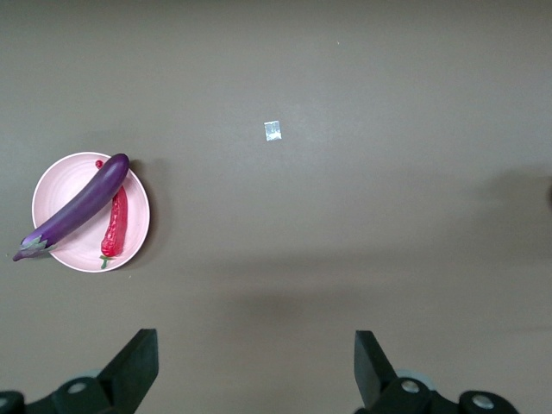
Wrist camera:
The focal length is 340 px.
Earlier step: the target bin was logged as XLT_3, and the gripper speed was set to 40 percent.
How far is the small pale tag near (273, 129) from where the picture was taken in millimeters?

544

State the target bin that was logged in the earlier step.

The target bin was logged as XLT_3.

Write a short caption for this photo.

Eggplant and red pepper on a plate

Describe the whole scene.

A pink plate holding a long purple eggplant and a red chili pepper sits on the left of a plain grey surface. A small pale square lies near the top middle of the surface. Two dark gripper fingers reach in from the bottom edge.

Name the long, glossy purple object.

An eggplant

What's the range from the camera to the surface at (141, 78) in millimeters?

549

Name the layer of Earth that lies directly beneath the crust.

The mantle

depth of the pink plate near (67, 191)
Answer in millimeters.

565

